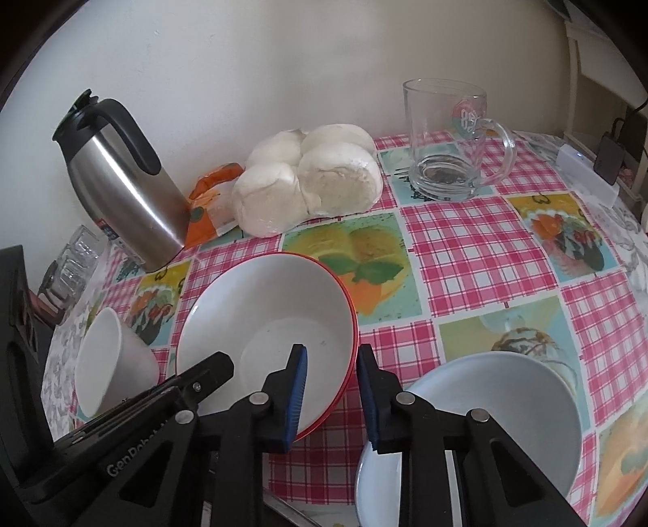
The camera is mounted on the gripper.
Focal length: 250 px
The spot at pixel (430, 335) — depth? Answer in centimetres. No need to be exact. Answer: roughly 16 cm
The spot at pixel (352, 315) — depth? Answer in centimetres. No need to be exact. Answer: roughly 12 cm
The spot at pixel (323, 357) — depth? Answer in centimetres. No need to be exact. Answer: roughly 16 cm
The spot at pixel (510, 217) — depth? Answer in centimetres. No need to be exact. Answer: roughly 19 cm
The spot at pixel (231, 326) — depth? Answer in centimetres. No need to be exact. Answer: roughly 17 cm
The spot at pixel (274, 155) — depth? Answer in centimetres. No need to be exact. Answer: roughly 23 cm
